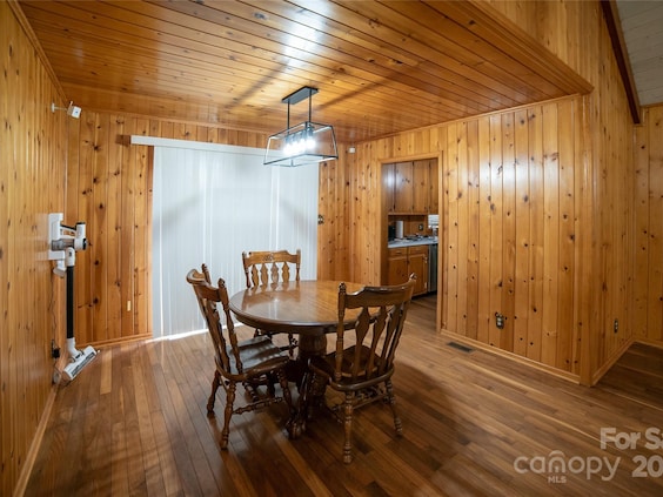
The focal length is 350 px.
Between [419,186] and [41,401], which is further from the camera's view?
[419,186]

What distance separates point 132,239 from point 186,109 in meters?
1.38

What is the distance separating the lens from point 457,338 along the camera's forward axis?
3599 millimetres

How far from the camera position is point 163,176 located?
11.8 feet

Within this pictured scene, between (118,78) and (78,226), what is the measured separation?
3.70ft

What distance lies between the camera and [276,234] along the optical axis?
434cm

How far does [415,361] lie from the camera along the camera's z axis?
3.10m

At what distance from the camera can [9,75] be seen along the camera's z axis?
161cm

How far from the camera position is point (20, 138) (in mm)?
1769

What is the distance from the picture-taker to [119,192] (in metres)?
3.48

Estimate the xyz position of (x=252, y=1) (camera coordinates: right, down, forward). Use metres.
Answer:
(-0.36, -1.14, 1.63)

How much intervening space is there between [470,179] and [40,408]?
3.76 metres

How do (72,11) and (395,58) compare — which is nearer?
(72,11)

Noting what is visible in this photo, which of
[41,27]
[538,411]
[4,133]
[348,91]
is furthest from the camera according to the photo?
[348,91]

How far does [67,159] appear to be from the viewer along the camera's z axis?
10.6 ft

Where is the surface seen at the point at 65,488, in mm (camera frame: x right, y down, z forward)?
(-1266, 1144, 1723)

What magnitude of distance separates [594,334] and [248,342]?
2.66m

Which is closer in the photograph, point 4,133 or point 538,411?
point 4,133

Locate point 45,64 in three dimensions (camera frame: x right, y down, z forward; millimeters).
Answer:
(-1788, -1157, 2269)

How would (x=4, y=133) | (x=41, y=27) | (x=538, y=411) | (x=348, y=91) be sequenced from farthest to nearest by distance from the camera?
(x=348, y=91), (x=538, y=411), (x=41, y=27), (x=4, y=133)

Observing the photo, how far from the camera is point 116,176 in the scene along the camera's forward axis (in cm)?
346

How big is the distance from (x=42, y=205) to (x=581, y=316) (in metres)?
3.89

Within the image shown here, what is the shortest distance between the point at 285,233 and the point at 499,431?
310 centimetres
